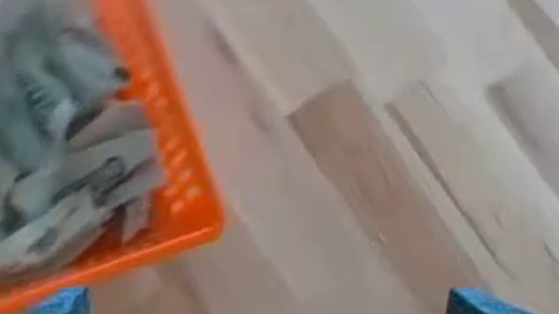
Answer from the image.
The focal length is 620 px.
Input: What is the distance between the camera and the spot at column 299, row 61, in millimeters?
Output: 296 millimeters
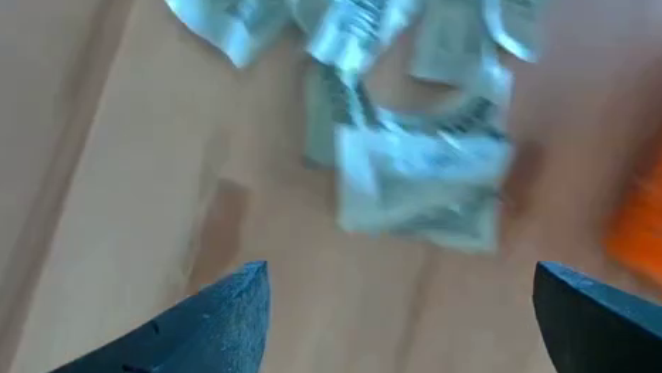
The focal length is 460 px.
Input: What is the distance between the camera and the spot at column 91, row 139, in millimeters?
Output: 157 millimeters
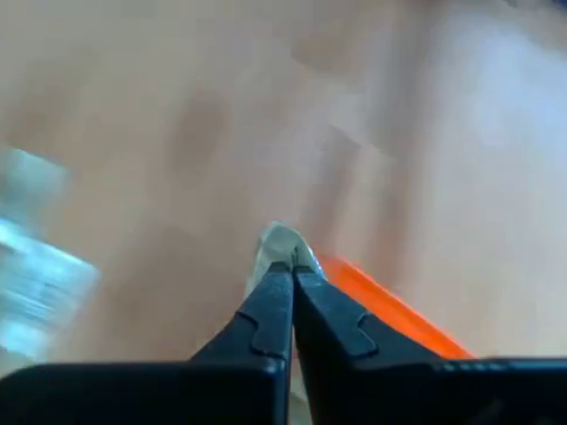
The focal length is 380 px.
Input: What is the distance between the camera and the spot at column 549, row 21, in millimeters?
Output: 372 millimeters
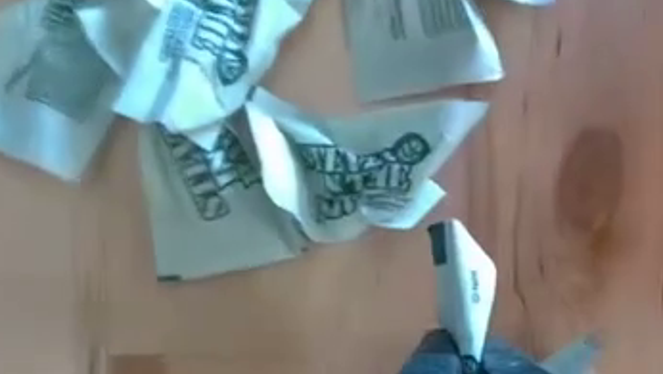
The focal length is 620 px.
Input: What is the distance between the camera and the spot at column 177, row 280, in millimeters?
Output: 142 millimeters
